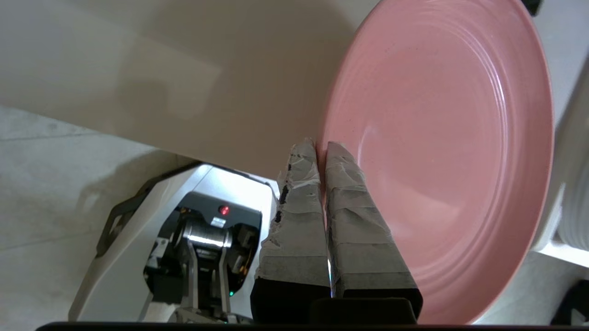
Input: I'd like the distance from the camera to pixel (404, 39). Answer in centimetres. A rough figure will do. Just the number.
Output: 17
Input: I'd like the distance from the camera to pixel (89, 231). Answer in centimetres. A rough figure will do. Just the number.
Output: 102
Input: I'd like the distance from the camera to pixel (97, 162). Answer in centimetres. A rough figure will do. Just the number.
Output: 98
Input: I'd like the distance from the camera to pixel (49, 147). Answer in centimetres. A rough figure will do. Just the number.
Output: 92
